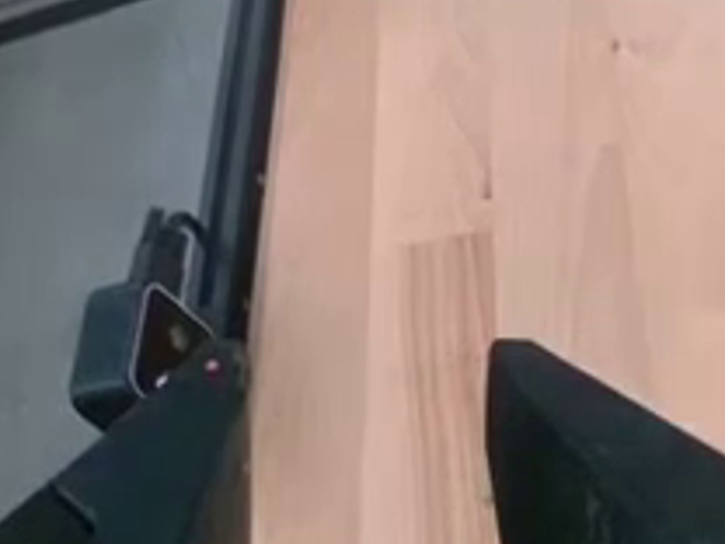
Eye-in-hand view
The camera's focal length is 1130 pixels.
### What's the camera's distance to the point at column 277, row 336 in inches?
16.6 inches.

### What margin of depth does the point at column 298, row 29 have over the point at column 221, row 472 in inches?
17.1 inches.

### Where along the depth axis is the point at column 151, row 245, counting from the camera in inches?
16.1 inches.

### What distance is there between the point at column 221, row 472 and the point at column 298, row 29 in inches?
17.8 inches.

### Check: the point at column 245, row 197 nearer than 10 inches to camera? (yes/no)
No.

